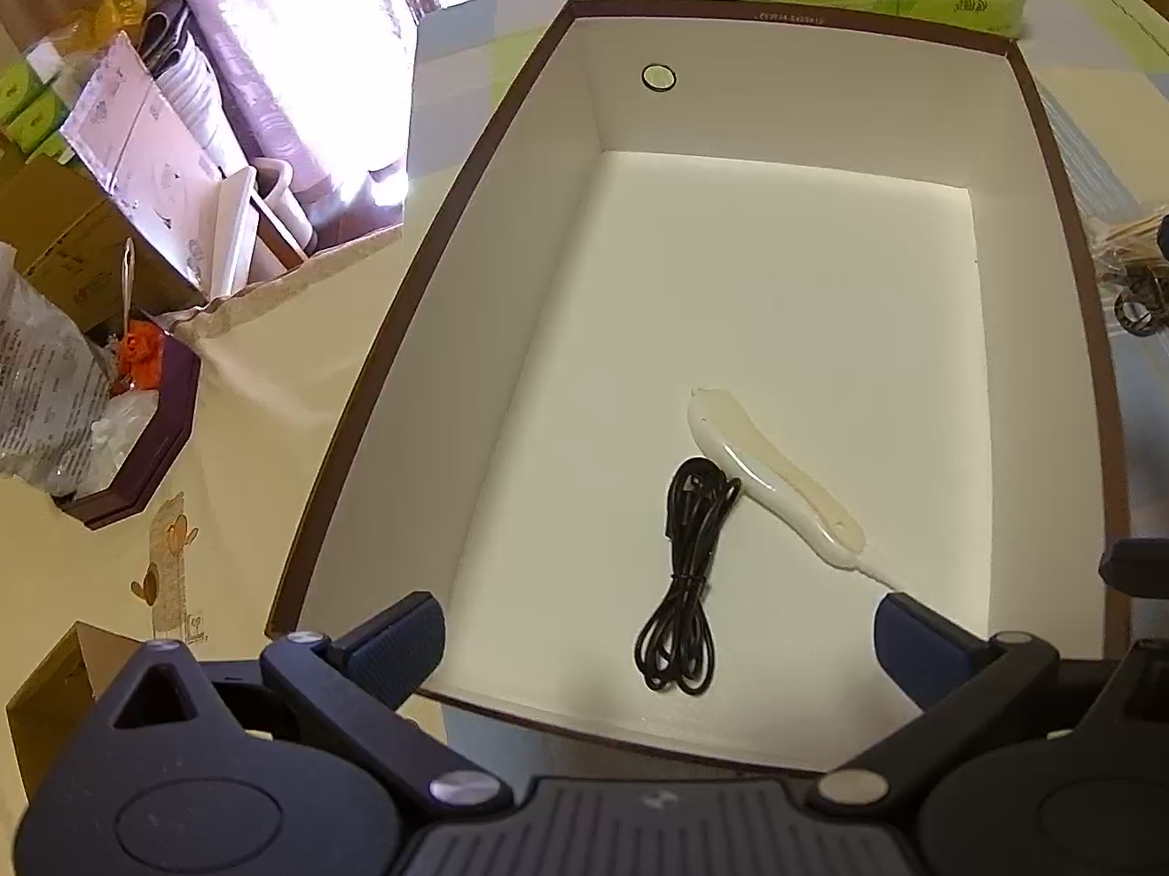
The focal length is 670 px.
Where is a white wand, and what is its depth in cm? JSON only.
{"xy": [776, 480], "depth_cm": 28.7}
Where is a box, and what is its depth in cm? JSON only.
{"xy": [532, 191], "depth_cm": 31.1}
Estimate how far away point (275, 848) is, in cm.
4.6
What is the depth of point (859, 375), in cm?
31.7
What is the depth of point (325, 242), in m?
1.49
